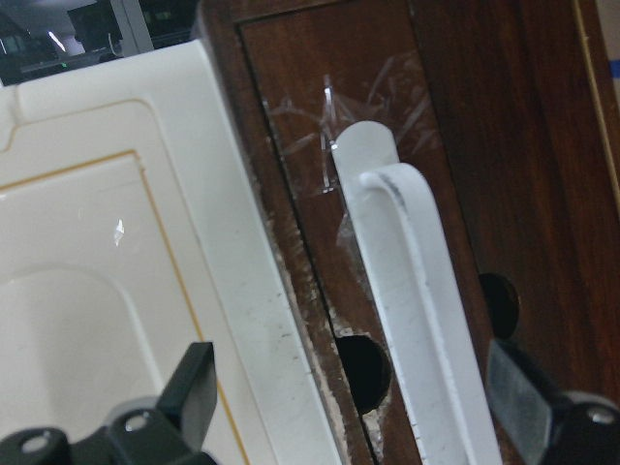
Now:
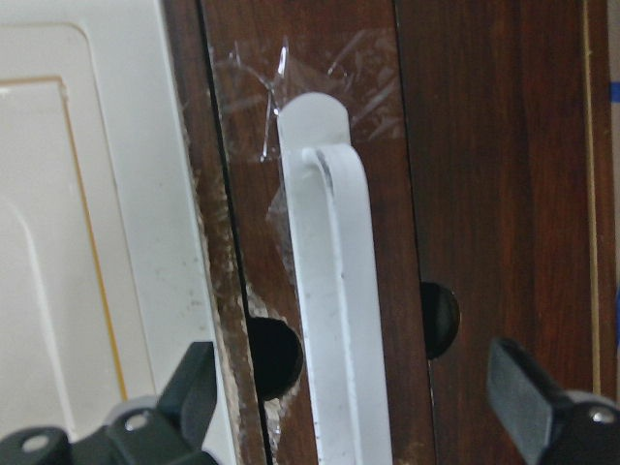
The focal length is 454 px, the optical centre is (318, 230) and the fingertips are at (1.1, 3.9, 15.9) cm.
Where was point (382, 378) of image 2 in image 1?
[476, 370]
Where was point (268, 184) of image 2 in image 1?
[334, 212]
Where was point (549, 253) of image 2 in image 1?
[585, 226]
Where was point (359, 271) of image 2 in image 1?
[440, 276]
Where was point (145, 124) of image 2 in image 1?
[216, 178]
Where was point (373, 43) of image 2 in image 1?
[402, 66]
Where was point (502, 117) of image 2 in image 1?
[522, 110]
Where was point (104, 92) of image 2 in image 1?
[175, 156]
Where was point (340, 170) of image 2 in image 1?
[408, 187]
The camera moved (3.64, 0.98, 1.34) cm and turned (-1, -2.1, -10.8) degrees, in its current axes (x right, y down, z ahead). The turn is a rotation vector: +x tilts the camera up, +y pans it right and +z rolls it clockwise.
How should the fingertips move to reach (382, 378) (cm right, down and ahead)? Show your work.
Match in image 1: (476, 370)
Lens distortion: small
Without the rotation = (476, 370) rotated by (1, 2.1, 10.8) degrees = (465, 392)
Shift in x = 465 − 382 = 83 px
Pixels from centre = 465 − 318 = 147 px
Depth = (focal length × move right − pixels from centre × move ahead) ÷ shift = (454 × 3.64 − 147 × 1.34) ÷ 83 = (1652.56 − 196.98) ÷ 83 = 1455.58 ÷ 83 = 17.5 cm
Right of the camera = (x − centre x) × depth ÷ focal length = (382 − 318) × 17.5 ÷ 454 = 2.5 cm
Down from the camera = (y − centre y) × depth ÷ focal length = (378 − 230) × 17.5 ÷ 454 = 5.7 cm
Offset = (right, down, depth) − fingertips = (2.5, 5.7, 17.5) − (1.1, 3.9, 15.9) = (1.4, 1.8, 1.6) cm
Between the fingers? no
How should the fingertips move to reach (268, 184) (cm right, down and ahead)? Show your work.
Match in image 1: (334, 212)
Lens distortion: small
Without the rotation = (334, 212) rotated by (1, 2.1, 10.8) degrees = (354, 209)
Shift in x = 354 − 268 = 86 px
Pixels from centre = 354 − 318 = 36 px
Depth = (focal length × move right − pixels from centre × move ahead) ÷ shift = (454 × 3.64 − 36 × 1.34) ÷ 86 = (1652.56 − 48.24) ÷ 86 = 1604.32 ÷ 86 = 18.7 cm
Right of the camera = (x − centre x) × depth ÷ focal length = (268 − 318) × 18.7 ÷ 454 = -2.1 cm
Down from the camera = (y − centre y) × depth ÷ focal length = (184 − 230) × 18.7 ÷ 454 = -1.9 cm
Offset = (right, down, depth) − fingertips = (-2.1, -1.9, 18.7) − (1.1, 3.9, 15.9) = (-3.2, -5.8, 2.8) cm
Between the fingers? no
